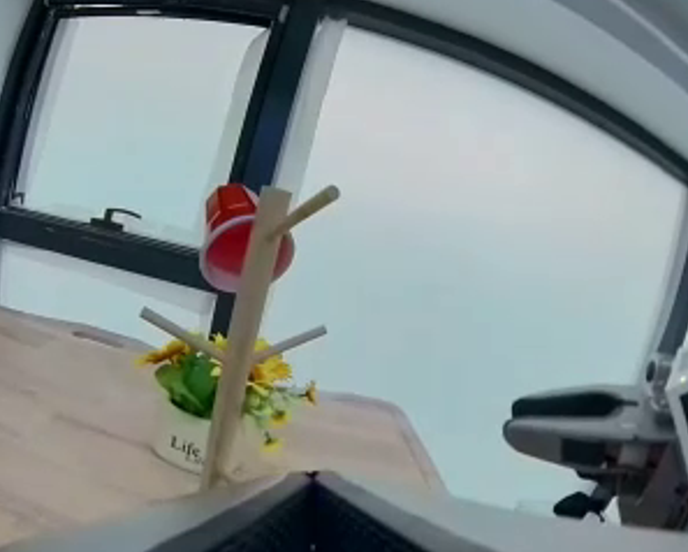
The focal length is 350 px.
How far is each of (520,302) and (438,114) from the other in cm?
65.2

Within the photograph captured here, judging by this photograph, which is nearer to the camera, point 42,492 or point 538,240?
point 42,492

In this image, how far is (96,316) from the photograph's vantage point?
37.13 inches

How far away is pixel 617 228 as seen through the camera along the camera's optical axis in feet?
3.73

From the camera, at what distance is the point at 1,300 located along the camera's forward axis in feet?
2.95

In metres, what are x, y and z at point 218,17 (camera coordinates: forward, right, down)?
(0.866, -0.347, -0.774)

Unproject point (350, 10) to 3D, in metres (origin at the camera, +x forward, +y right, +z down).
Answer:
(0.907, 0.039, -0.785)

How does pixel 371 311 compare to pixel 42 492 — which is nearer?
pixel 42 492

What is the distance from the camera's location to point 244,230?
257 mm

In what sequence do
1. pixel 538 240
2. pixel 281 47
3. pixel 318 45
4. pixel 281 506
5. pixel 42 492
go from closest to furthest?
1. pixel 281 506
2. pixel 42 492
3. pixel 281 47
4. pixel 318 45
5. pixel 538 240

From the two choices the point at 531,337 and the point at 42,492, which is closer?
the point at 42,492

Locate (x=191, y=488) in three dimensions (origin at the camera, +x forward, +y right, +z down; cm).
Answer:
(34.1, -17.3, 24.8)

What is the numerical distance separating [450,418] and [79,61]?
5.707 feet

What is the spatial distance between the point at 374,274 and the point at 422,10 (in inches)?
31.86

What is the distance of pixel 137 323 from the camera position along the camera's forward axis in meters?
0.96

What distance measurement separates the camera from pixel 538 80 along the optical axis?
995 mm

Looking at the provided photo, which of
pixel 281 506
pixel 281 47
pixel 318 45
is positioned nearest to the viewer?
pixel 281 506

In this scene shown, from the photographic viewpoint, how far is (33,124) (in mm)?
864

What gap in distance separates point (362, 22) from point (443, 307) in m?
0.91

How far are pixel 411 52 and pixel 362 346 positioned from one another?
927 millimetres

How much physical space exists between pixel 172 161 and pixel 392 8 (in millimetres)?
807

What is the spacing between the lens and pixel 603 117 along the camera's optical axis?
103.6cm

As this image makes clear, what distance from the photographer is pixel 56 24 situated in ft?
2.64
